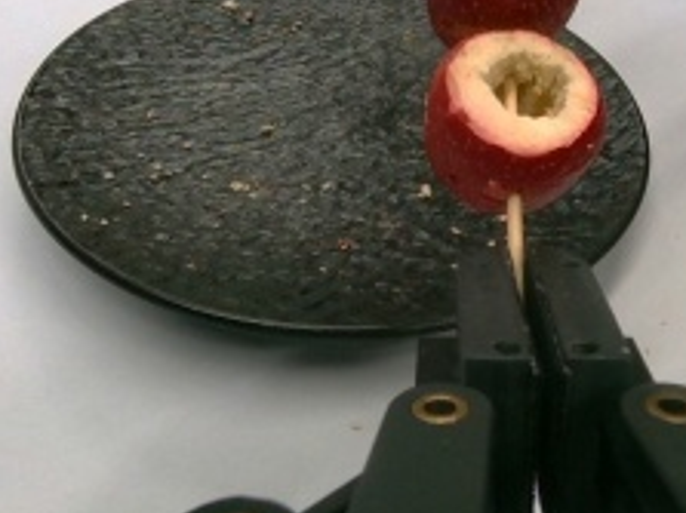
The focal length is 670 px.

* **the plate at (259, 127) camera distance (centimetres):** 24.1
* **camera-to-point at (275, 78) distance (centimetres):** 26.2
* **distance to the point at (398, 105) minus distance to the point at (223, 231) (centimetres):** 4.9
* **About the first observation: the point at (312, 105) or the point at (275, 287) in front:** point at (275, 287)
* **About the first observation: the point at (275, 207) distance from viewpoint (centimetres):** 21.2
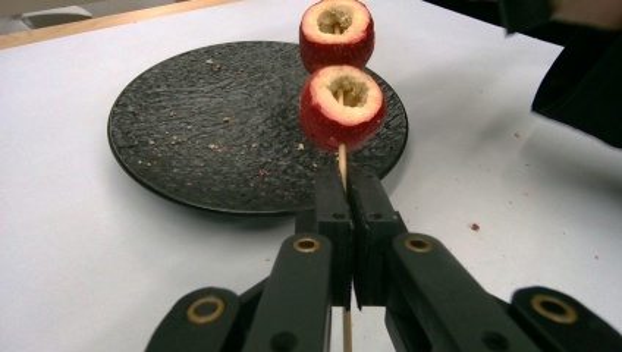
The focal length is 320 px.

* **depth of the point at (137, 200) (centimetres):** 19.1
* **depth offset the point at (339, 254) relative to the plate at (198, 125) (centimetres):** -14.9
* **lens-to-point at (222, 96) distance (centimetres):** 25.6
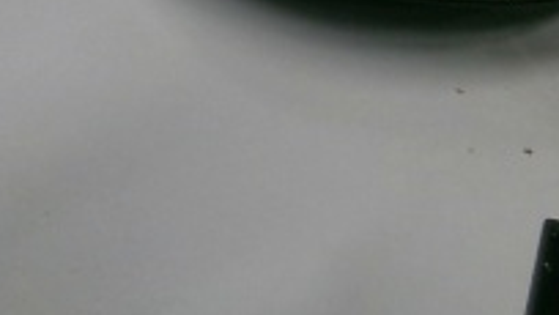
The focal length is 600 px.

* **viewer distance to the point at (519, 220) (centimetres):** 16.0
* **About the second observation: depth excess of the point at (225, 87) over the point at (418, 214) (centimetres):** 6.5
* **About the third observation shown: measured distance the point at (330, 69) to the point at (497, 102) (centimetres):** 5.0
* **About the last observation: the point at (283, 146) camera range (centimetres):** 16.5
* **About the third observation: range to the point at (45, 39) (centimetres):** 17.9
